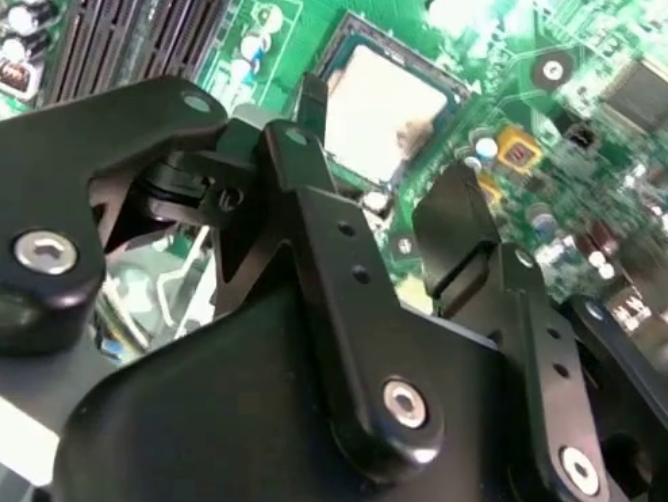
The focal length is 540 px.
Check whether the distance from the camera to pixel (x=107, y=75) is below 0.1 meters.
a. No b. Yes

a

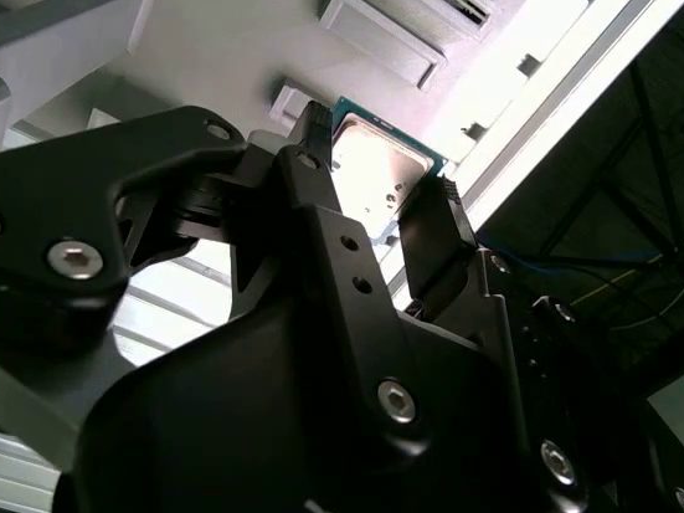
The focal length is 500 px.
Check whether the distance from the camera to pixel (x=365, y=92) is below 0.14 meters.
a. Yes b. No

b

